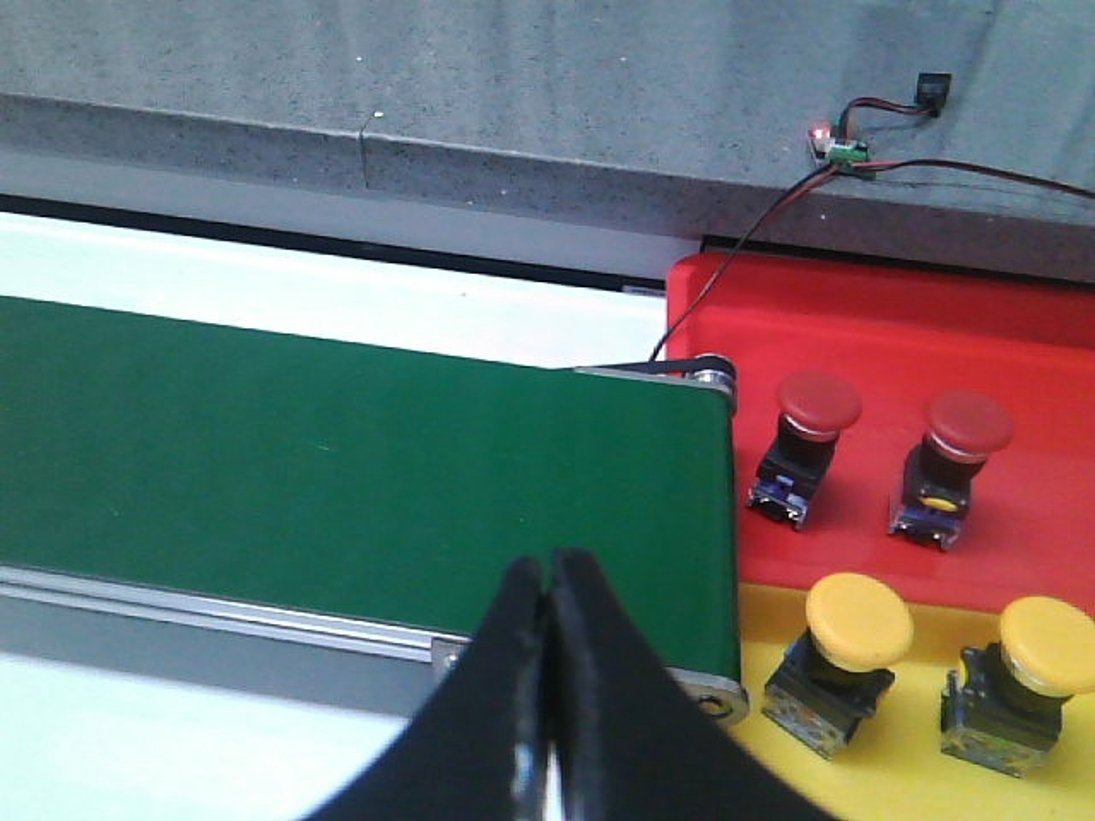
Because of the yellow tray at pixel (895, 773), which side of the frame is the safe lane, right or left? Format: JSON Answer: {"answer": "left"}
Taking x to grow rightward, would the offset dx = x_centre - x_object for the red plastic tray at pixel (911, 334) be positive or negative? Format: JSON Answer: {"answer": "negative"}
